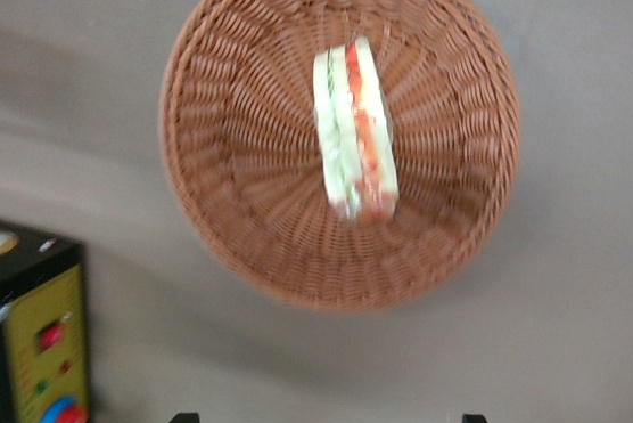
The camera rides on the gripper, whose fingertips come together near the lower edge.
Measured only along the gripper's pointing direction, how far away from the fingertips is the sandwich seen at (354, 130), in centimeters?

Roughly 17.4 cm.

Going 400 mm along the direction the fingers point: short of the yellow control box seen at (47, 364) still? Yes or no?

No.

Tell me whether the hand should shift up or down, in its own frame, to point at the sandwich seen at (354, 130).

Up.

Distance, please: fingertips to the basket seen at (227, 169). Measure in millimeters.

Roughly 320 mm.

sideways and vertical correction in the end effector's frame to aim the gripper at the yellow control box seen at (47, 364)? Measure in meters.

0.322 m to the left and 0.086 m down.

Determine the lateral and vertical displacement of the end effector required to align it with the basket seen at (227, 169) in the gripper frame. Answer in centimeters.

11.9 cm to the left and 11.1 cm up.

